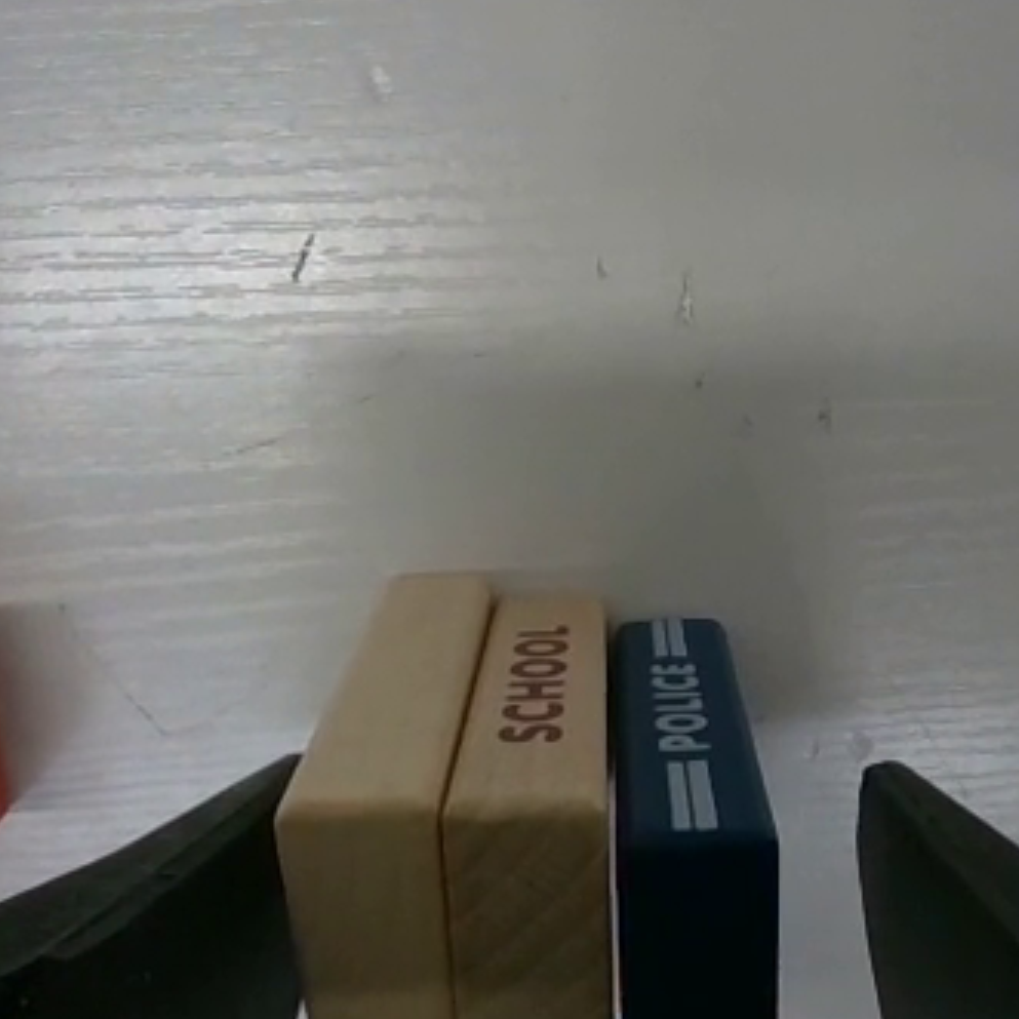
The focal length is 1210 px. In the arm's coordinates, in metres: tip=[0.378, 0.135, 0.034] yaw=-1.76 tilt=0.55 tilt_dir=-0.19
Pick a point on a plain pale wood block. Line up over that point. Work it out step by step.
Plain pale wood block: at (367, 795)
Spot straight below the gripper: (589, 789)
Gap right in the image ≈ -0.018 m
Gap up in the image ≈ 0.017 m
Image right, in the arm's axes = (cos(yaw), sin(yaw)) = (cos(-1.76), sin(-1.76)) = (-0.188, -0.982)
Image up, in the arm's axes = (-sin(yaw), cos(yaw)) = (0.982, -0.188)
Move = gap right × image right + gap up × image up = -0.018 × (-0.188, -0.982) + 0.017 × (0.982, -0.188) = (0.020, 0.014) m
Target = tip + move = (0.378, 0.135) + (0.020, 0.014) = (0.398, 0.149) m
Distance to move = √(0.020² + 0.014²) = 0.024 m
Lined up to begin with (within 0.02 m)? 0.024 ≥ 0.02, so no
